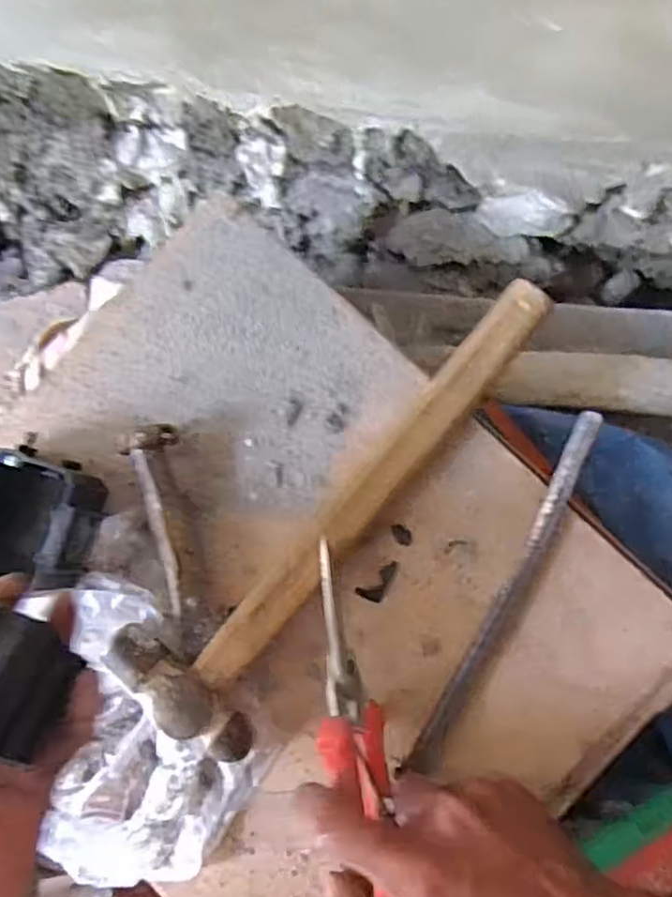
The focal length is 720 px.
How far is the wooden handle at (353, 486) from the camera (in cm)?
37.0
